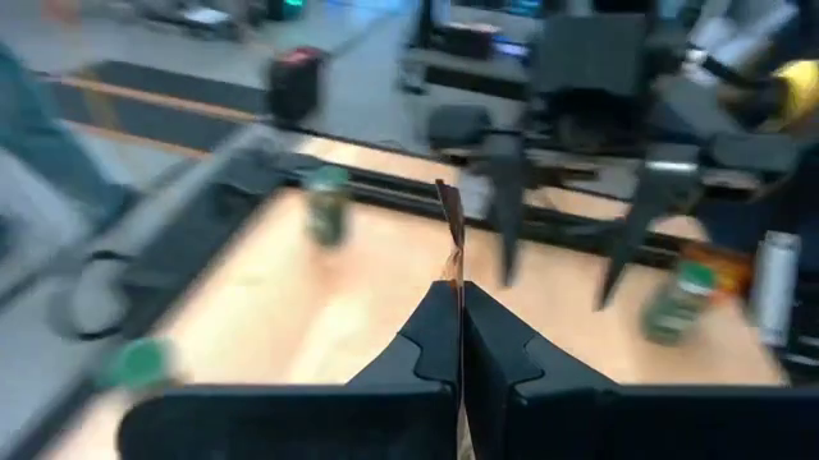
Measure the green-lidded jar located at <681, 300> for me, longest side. Physically, the green-lidded jar located at <681, 300> is about 11.4 cm in length.
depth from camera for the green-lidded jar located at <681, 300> Seen from the camera, the green-lidded jar located at <681, 300> lies at a depth of 47.9 cm.
